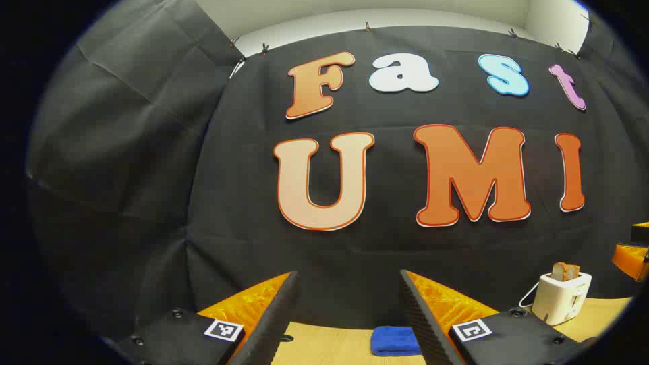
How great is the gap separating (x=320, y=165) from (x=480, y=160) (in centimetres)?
48.3

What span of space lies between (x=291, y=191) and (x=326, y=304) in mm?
421

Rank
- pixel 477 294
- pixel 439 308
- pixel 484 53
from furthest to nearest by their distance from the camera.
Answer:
1. pixel 484 53
2. pixel 477 294
3. pixel 439 308

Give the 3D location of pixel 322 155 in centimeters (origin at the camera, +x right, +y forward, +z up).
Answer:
(-0.6, 66.6, 9.5)

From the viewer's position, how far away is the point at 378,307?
529 mm

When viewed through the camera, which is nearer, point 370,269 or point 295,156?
point 370,269

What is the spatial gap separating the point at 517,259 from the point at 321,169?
0.692 meters

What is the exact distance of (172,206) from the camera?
1.923 feet

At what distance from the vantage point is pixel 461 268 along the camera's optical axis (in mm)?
470

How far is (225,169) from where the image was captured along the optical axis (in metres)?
0.717

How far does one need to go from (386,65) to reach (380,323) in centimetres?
103.8

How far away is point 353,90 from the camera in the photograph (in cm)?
70.4

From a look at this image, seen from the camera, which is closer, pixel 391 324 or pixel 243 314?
pixel 243 314

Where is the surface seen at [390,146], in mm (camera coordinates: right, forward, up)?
(191, 597, 119)

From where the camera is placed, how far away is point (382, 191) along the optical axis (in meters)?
0.579

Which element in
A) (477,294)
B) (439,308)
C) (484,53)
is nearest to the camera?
(439,308)

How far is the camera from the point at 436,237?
51.0 centimetres

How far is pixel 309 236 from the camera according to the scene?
0.613 metres

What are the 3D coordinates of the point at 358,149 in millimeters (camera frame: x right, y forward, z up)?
(99, 622, 111)

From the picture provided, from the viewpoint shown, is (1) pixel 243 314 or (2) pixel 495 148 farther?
(2) pixel 495 148

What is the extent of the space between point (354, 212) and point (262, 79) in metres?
0.745

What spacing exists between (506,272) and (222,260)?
0.908 metres

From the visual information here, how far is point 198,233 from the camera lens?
64.4 centimetres
